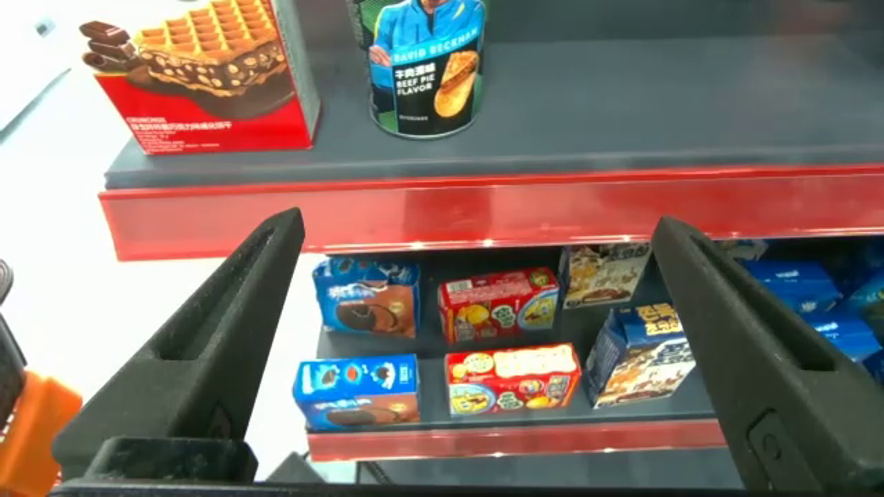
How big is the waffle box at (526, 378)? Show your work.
Real size ≈ 14.2 cm
Endpoints: (448, 385), (580, 374)
Size in the image = √((580 - 448)² + (385 - 374)²) = 132 px
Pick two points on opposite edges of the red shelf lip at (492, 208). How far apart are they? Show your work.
Real size ≈ 3.8 cm
Endpoints: (491, 176), (494, 246)
Size in the image = √((494 - 491)² + (246 - 176)²) = 70 px
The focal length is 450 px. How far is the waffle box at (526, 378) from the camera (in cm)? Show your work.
Distance from the camera = focal length × real size / size in the image = 450 × 14.2 / 132 = 48.4 cm
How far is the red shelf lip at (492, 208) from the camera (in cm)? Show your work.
Distance from the camera = focal length × real size / size in the image = 450 × 3.8 / 70 = 24.4 cm
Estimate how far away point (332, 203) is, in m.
0.232
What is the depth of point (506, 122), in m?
0.250
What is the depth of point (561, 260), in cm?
57.5
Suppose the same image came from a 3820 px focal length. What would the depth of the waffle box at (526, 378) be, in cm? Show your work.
Distance from the camera = focal length × real size / size in the image = 3820 × 14.2 / 132 = 410.9 cm
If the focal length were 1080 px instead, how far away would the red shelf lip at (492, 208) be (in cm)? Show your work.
Distance from the camera = focal length × real size / size in the image = 1080 × 3.8 / 70 = 58.6 cm
